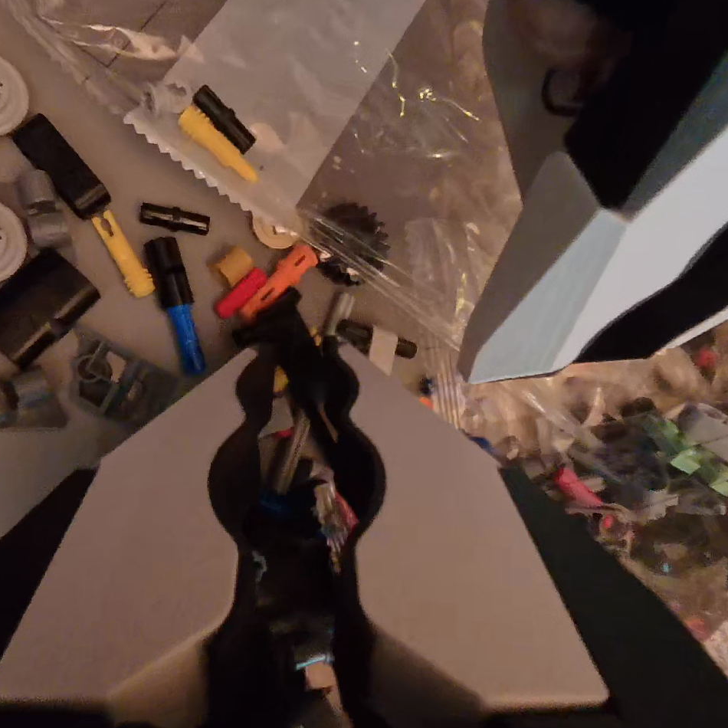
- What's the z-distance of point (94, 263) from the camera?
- 5.5 in
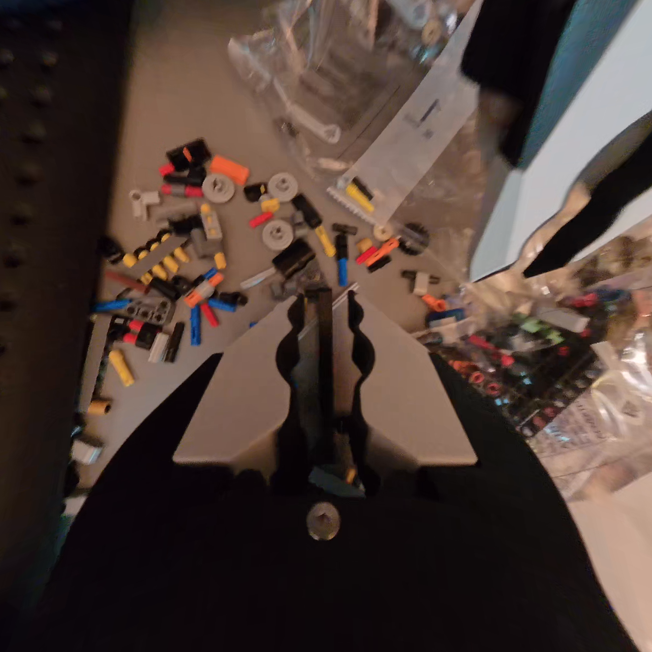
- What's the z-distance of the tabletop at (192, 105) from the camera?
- 7.2 in
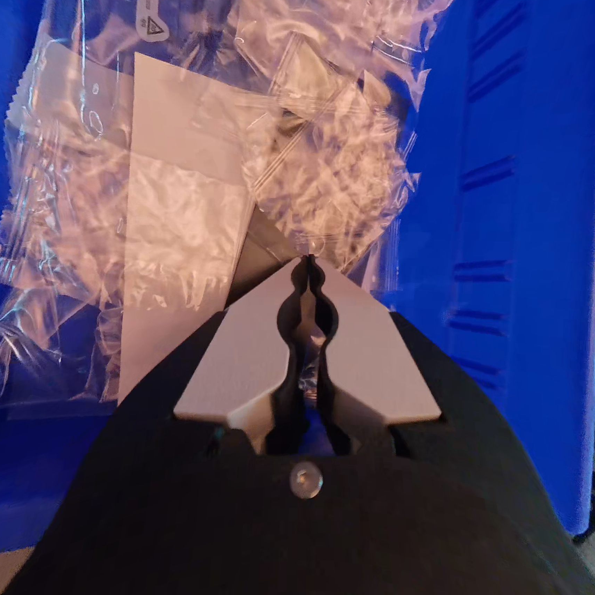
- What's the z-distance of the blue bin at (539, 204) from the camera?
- 4.2 in
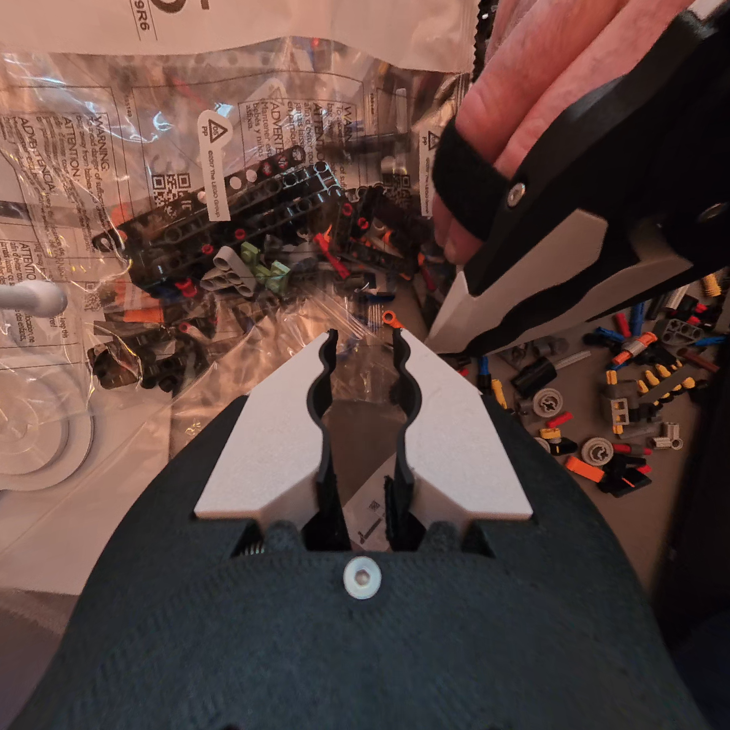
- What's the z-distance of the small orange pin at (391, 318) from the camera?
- 7.1 in
